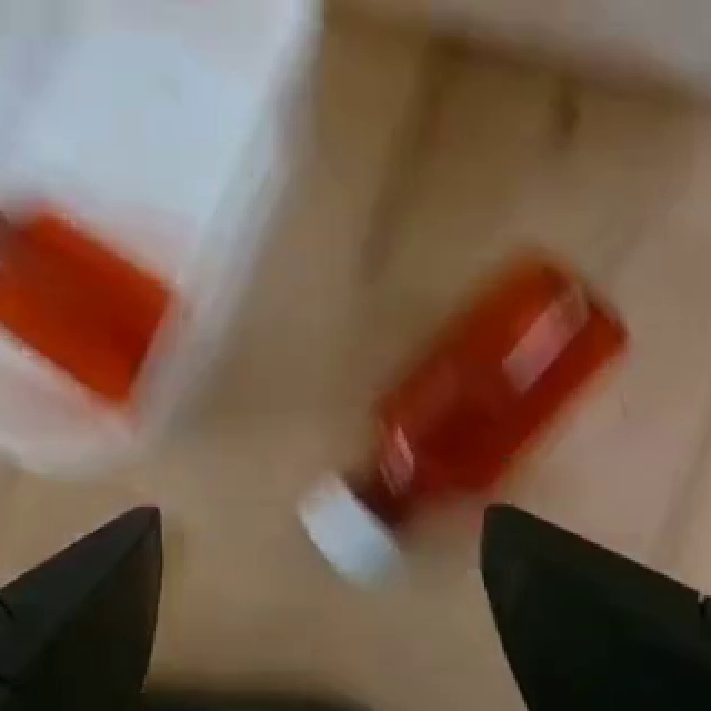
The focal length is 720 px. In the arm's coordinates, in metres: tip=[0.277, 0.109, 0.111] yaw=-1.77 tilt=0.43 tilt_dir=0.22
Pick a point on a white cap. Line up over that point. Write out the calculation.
White cap: at (349, 534)
Going straight down, the gripper lands at: (361, 487)
Gap right in the picture ≈ -0.003 m
Gap up in the picture ≈ -0.014 m
Picture right, in the arm's axes = (cos(yaw), sin(yaw)) = (cos(-1.77), sin(-1.77)) = (-0.198, -0.980)
Picture up, in the arm's axes = (-sin(yaw), cos(yaw)) = (0.980, -0.198)
Move = gap right × picture right + gap up × picture up = -0.003 × (-0.198, -0.980) + (-0.014) × (0.980, -0.198) = (-0.013, 0.006) m
Target = tip + move = (0.277, 0.109) + (-0.013, 0.006) = (0.264, 0.115) m
Distance to move = √((-0.013)² + 0.006²) = 0.014 m
Lined up before moving (within 0.02 m)? 0.014 < 0.02, so yes
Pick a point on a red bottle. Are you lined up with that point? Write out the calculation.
Red bottle: at (516, 354)
Going straight down, the gripper lands at: (361, 487)
Gap right in the picture ≈ 0.043 m
Gap up in the picture ≈ 0.037 m
Picture right, in the arm's axes = (cos(yaw), sin(yaw)) = (cos(-1.77), sin(-1.77)) = (-0.198, -0.980)
Picture up, in the arm's axes = (-sin(yaw), cos(yaw)) = (0.980, -0.198)
Move = gap right × picture right + gap up × picture up = 0.043 × (-0.198, -0.980) + 0.037 × (0.980, -0.198) = (0.028, -0.049) m
Target = tip + move = (0.277, 0.109) + (0.028, -0.049) = (0.305, 0.060) m
Distance to move = √(0.028² + (-0.049)²) = 0.056 m
Lined up (within 0.02 m)? 0.056 ≥ 0.02, so no
